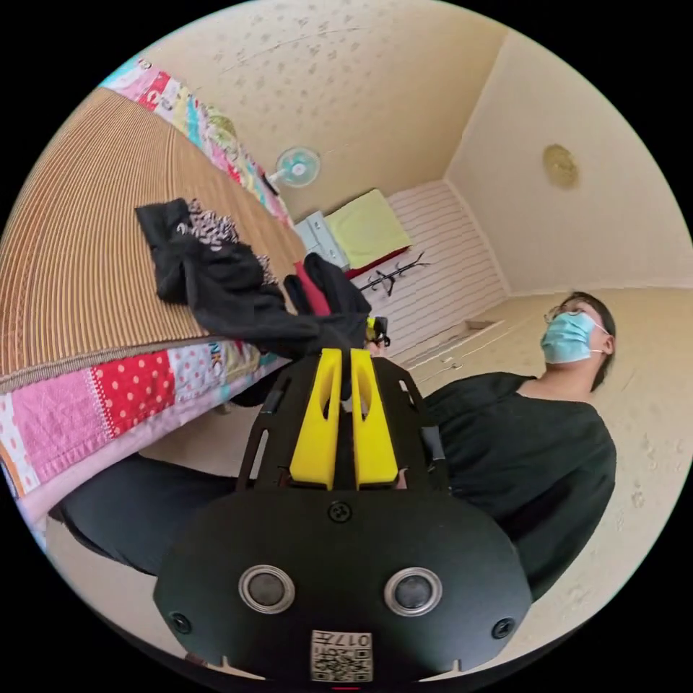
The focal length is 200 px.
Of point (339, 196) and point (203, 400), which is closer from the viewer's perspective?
point (203, 400)

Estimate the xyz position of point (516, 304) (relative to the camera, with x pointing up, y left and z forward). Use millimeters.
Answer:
(846, -2801, 2713)

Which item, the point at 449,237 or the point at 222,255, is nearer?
the point at 222,255

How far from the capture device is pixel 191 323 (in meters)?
0.36

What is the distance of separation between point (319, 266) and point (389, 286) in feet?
8.66

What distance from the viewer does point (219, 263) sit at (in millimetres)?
476

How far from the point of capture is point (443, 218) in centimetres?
310.6

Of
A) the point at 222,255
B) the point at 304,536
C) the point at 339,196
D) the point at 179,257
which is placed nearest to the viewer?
the point at 304,536

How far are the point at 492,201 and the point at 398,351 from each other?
3208 millimetres

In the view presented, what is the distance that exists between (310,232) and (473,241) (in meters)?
3.03

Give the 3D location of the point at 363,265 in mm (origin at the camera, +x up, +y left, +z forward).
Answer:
(1436, -209, 3084)

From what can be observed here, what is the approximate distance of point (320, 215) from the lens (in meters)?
2.82

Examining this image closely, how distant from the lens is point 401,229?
9.597 feet

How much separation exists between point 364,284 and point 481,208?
270.2 cm

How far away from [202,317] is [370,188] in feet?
12.08

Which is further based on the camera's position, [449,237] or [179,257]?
[449,237]

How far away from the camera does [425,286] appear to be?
3.37 m

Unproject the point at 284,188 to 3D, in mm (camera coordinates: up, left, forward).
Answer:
(2144, 844, 2019)

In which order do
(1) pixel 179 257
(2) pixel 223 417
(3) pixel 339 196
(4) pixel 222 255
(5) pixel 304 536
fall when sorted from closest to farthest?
(5) pixel 304 536 < (1) pixel 179 257 < (4) pixel 222 255 < (2) pixel 223 417 < (3) pixel 339 196

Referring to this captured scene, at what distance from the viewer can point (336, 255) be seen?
9.692ft

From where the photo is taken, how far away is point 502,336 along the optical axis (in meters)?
1.96

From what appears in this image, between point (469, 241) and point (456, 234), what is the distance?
0.30m

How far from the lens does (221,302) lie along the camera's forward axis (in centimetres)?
45.1
